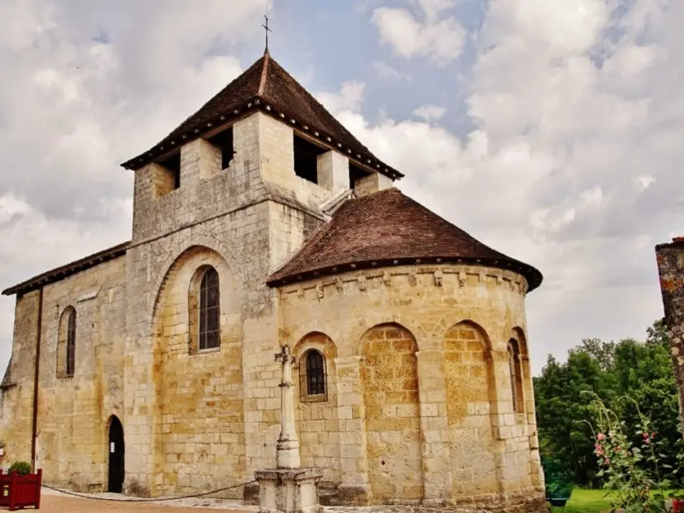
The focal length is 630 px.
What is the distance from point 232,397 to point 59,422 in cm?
823

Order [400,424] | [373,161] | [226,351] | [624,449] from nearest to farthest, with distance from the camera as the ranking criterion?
[624,449] → [400,424] → [226,351] → [373,161]

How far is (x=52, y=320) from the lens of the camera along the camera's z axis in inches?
833

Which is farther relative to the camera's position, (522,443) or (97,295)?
(97,295)

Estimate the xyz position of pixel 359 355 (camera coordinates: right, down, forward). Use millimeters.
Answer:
(345, 2001, 12831)

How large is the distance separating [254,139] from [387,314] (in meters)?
5.69

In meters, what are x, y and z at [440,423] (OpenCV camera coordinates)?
(1.87, 3.19, 12.15)

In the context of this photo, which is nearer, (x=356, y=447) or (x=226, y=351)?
(x=356, y=447)

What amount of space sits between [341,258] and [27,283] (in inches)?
577

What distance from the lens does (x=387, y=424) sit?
12.5m

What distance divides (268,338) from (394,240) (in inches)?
139

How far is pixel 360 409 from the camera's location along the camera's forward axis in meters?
12.6

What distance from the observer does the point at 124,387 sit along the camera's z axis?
17062 mm

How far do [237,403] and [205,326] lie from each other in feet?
7.97

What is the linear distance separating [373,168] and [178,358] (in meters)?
7.91

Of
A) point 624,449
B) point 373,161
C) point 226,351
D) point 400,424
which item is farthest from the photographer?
point 373,161

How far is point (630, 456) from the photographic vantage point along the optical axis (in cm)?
637

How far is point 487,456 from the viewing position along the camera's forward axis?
40.5ft

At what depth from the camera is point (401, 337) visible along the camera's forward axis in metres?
12.8

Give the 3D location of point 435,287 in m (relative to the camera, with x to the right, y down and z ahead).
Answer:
(1.88, 0.62, 12.83)

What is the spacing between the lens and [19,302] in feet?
76.3

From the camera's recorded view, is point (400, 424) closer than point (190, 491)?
Yes

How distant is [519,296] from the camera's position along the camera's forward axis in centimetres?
1434
